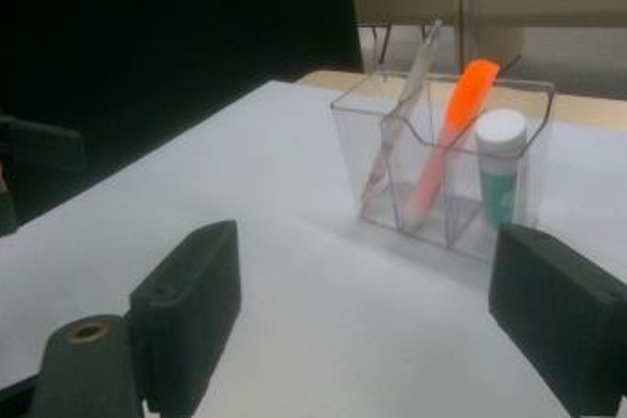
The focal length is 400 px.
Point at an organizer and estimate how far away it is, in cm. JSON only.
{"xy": [390, 126], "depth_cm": 24.4}
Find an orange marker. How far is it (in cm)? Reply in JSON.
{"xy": [471, 92], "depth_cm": 23.8}
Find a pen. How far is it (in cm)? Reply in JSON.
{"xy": [427, 50], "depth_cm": 26.2}
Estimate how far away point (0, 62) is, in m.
0.69
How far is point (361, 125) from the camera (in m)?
0.26
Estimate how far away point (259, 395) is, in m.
0.23
